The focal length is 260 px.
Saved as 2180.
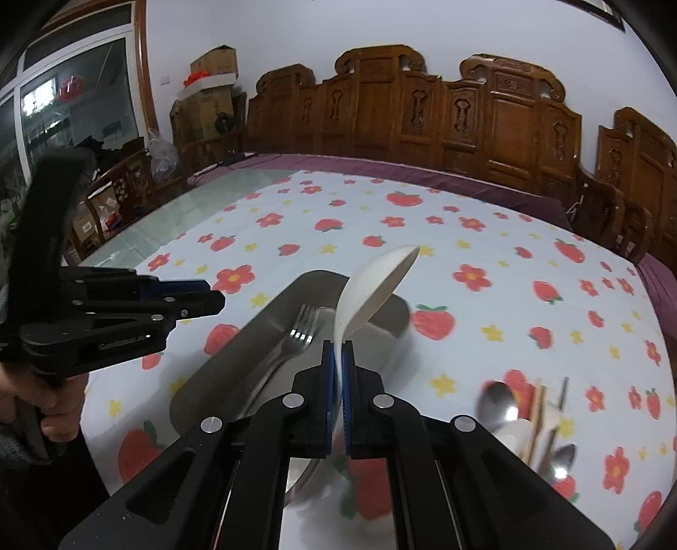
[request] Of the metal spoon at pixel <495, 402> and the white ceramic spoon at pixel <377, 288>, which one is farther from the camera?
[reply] the metal spoon
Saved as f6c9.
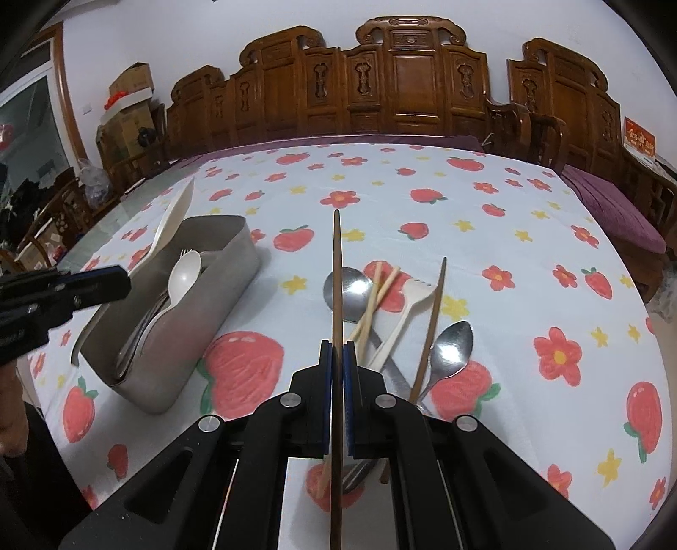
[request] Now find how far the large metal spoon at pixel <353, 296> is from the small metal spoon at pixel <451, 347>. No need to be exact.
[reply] 9 centimetres
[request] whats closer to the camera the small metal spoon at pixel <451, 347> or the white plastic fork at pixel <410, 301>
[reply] the small metal spoon
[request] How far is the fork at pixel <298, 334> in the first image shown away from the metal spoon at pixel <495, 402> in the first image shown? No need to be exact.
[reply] 21 centimetres
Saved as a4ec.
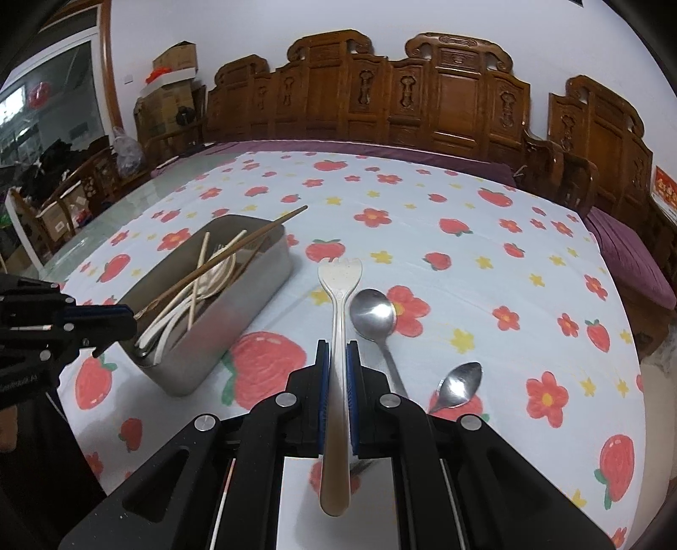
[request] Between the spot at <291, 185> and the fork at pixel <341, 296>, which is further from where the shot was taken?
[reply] the spot at <291, 185>
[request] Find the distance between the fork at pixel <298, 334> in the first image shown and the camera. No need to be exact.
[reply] 28 centimetres
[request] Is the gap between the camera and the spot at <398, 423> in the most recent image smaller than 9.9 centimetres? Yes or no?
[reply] yes
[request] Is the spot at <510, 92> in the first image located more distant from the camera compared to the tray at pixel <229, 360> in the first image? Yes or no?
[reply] yes
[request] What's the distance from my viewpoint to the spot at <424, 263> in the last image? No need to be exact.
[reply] 31 centimetres
